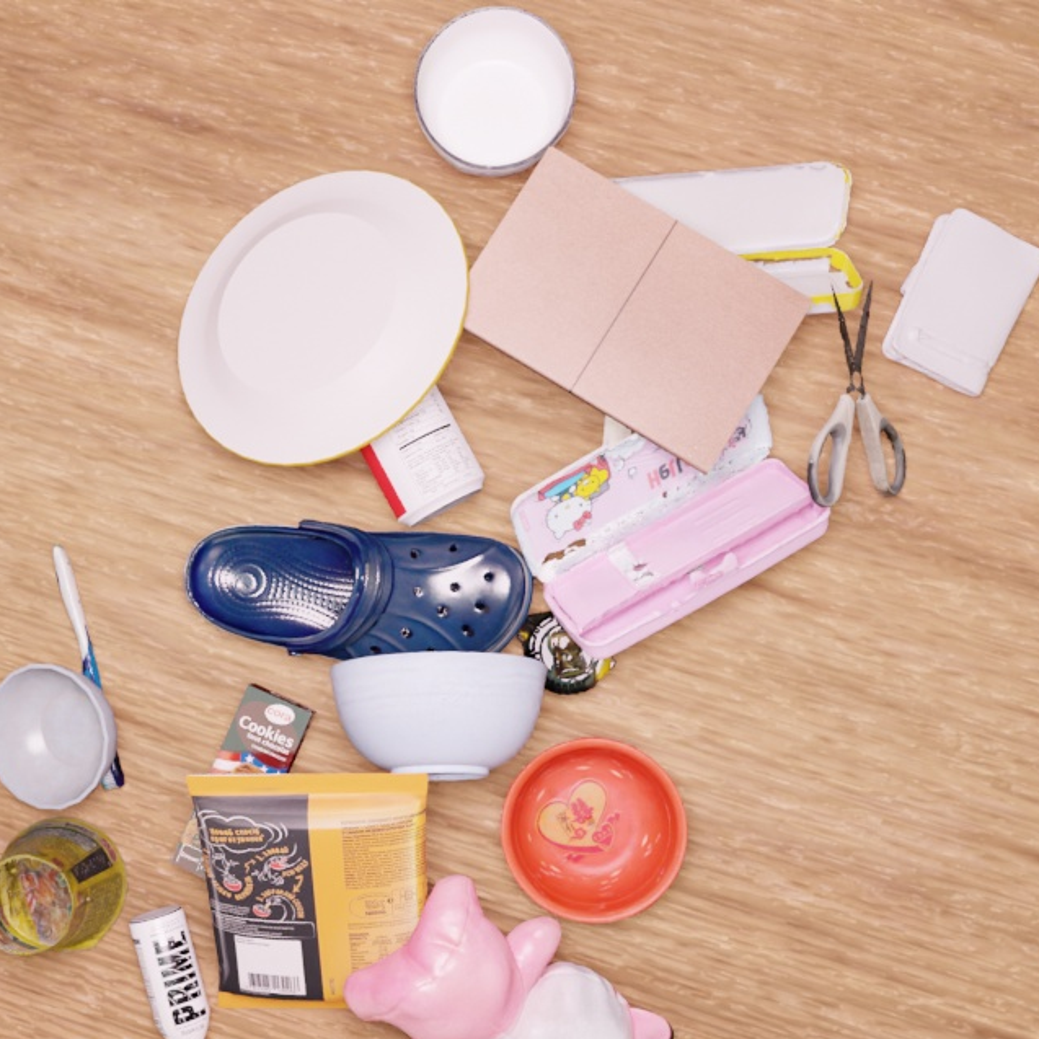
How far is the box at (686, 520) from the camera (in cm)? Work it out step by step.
Opposite edges: (544, 601), (787, 465)
True size ~ 19.1 cm
Apparent size = sqrt((787 - 544)**2 + (601 - 465)**2) = 278 px
Focal length ~ 1500 px
Distance from the camera = focal length * true size / apparent size = 1500 * 19.1 / 278 = 103.1 cm
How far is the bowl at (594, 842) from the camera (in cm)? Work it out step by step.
Opposite edges: (501, 830), (687, 830)
True size ~ 13.3 cm
Apparent size = 687 - 501 = 186 px
Distance from the camera = focal length * true size / apparent size = 1500 * 13.3 / 186 = 107.3 cm
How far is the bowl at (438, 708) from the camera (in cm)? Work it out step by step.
Opposite edges: (333, 691), (544, 691)
True size ~ 14.4 cm
Apparent size = 544 - 333 = 211 px
Distance from the camera = focal length * true size / apparent size = 1500 * 14.4 / 211 = 102.4 cm
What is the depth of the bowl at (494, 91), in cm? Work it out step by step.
Opposite edges: (494, 7), (494, 176)
True size ~ 12.1 cm
Apparent size = 176 - 7 = 169 px
Distance from the camera = focal length * true size / apparent size = 1500 * 12.1 / 169 = 107.4 cm
